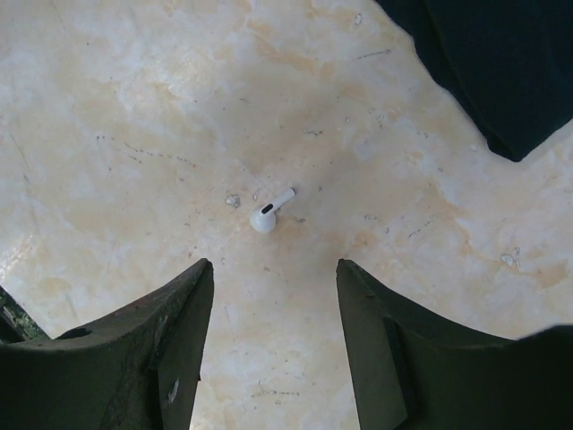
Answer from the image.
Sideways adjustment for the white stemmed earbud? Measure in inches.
0.4 left
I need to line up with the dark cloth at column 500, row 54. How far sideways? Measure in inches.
4.2 right
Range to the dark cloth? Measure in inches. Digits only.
6.6
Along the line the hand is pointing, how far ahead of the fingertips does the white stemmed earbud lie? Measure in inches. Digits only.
2.3
